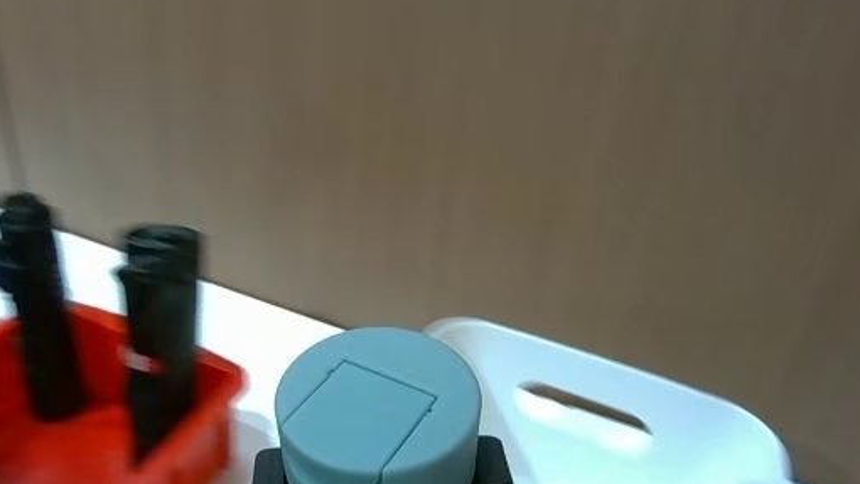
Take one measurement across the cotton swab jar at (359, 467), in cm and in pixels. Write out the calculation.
Physical span ≈ 3.9 cm
Endpoints: (287, 474), (474, 458)
Span in the image = sqrt((474 - 287)^2 + (474 - 458)^2) = 188 px
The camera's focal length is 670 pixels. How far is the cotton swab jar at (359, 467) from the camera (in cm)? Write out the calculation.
Depth = focal length * physical span / span in the image = 670 * 3.9 / 188 = 13.9 cm
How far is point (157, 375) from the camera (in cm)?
38.8
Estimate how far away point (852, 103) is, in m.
0.35
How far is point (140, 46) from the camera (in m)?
0.55
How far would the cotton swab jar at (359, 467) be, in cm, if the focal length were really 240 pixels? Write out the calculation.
Depth = focal length * physical span / span in the image = 240 * 3.9 / 188 = 5.0 cm
